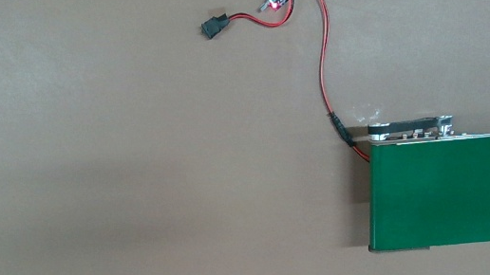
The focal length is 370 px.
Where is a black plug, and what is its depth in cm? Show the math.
Position in the image: (214, 26)
Opposite edges: (204, 33), (226, 14)
Span in pixels = √((226 - 204)² + (33 - 14)²) = 29 px
Actual span ≈ 3.9 cm
Depth = focal length · actual span / span in pixels = 370 · 3.9 / 29 = 49.8 cm
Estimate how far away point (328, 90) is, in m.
0.524
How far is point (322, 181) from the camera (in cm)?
55.8
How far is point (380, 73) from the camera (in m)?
0.518
